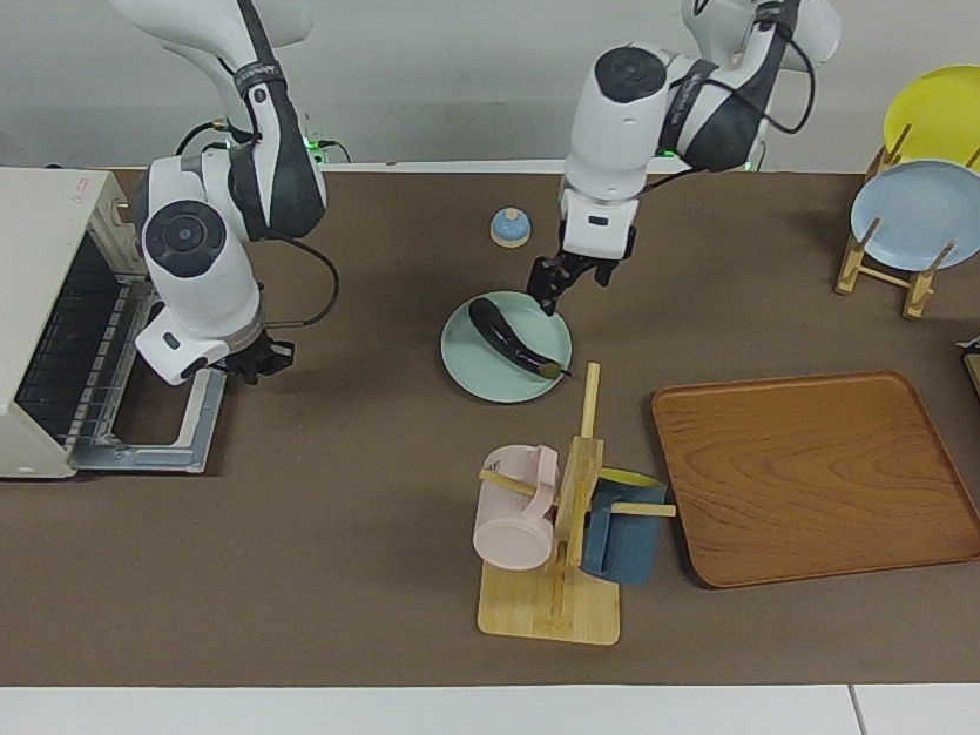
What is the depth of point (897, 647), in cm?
81.4
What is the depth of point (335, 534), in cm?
88.0
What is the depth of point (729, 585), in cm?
84.3
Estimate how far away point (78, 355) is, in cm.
98.8
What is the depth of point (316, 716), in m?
0.765
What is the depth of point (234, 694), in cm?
77.4
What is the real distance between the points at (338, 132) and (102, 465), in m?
1.253
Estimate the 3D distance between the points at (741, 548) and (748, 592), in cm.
5.0
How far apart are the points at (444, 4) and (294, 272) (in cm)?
86.7
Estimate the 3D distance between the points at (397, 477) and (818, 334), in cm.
64.2
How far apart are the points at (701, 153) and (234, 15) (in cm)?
49.1
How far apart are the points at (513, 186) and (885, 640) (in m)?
0.824
